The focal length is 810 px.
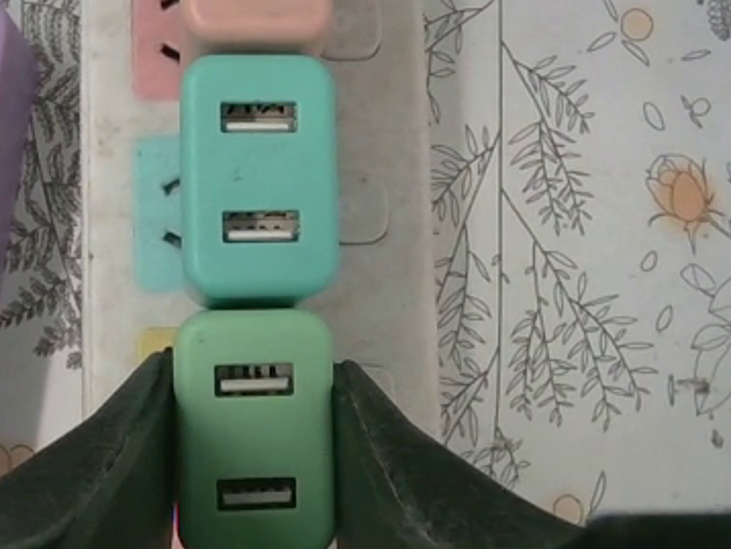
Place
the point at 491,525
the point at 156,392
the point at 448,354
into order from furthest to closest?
the point at 448,354 > the point at 156,392 > the point at 491,525

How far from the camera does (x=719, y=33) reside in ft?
0.772

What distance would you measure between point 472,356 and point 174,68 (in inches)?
4.10

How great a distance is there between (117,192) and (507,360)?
109 millimetres

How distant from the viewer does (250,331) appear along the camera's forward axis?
0.125m

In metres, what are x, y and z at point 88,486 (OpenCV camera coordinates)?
(-0.030, 0.023, 0.083)

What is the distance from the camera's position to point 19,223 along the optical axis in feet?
0.632

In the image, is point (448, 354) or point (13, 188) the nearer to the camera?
point (13, 188)

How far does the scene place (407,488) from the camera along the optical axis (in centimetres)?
8.7

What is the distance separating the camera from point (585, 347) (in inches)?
8.65

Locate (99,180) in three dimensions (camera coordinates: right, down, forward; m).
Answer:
(-0.057, -0.020, 0.167)

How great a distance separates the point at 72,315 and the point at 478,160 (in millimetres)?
113

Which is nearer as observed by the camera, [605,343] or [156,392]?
[156,392]

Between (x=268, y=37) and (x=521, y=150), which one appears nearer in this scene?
(x=268, y=37)

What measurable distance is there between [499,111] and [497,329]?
5.8 cm

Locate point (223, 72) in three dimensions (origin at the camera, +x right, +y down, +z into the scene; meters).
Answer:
(-0.023, -0.033, 0.129)

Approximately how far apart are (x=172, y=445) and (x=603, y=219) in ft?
0.494

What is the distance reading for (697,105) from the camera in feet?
0.761

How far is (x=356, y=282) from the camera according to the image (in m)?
0.175

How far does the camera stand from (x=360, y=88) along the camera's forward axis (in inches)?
7.07

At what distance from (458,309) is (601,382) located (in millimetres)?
43

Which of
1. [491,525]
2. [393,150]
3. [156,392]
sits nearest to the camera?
[491,525]

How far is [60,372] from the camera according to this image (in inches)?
7.55
